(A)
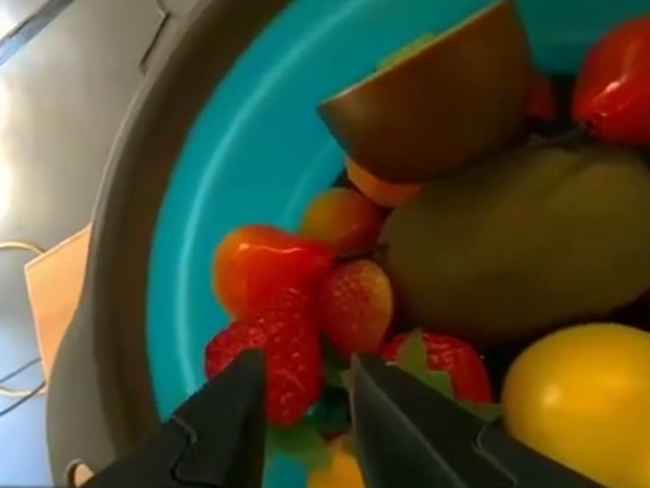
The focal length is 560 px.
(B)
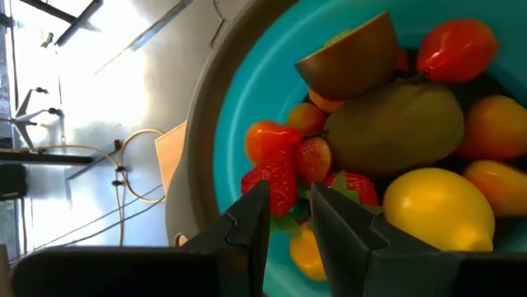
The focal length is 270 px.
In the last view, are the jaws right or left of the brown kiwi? Left.
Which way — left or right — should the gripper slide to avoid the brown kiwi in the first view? Left.
